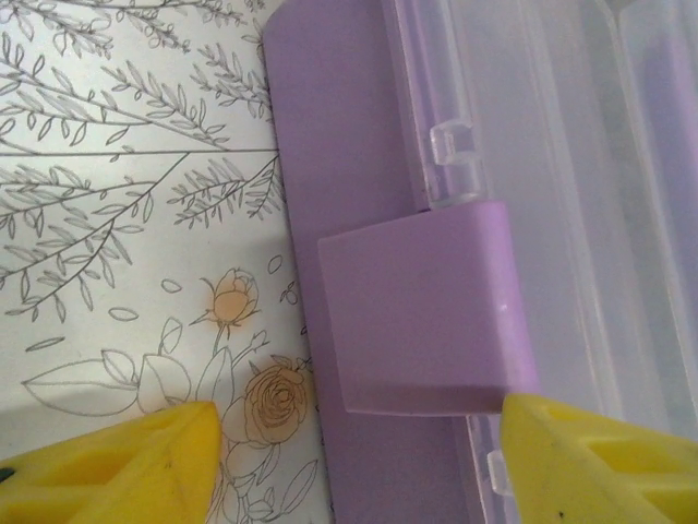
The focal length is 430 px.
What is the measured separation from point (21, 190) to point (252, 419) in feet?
0.302

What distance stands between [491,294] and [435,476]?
0.058 m

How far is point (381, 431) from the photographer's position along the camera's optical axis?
132mm

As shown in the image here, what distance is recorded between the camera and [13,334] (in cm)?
9.9

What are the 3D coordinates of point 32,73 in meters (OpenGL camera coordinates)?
(-0.084, 0.049, -0.110)

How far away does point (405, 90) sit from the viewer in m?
0.110

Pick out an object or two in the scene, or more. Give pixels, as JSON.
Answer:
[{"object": "clear lid", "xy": [567, 164]}]

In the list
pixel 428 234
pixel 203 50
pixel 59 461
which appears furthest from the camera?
pixel 203 50

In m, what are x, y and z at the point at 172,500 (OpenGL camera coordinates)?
(-0.031, -0.041, -0.073)

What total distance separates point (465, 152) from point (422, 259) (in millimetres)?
28

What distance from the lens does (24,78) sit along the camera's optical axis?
109 mm

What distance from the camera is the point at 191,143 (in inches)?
5.51

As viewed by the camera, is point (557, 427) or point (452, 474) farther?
point (452, 474)

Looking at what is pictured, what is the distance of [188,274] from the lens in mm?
132

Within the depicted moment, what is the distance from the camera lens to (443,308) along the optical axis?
0.331ft

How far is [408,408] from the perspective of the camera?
4.43 inches

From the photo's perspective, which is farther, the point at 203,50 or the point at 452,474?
the point at 203,50

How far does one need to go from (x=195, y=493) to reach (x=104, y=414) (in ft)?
0.144
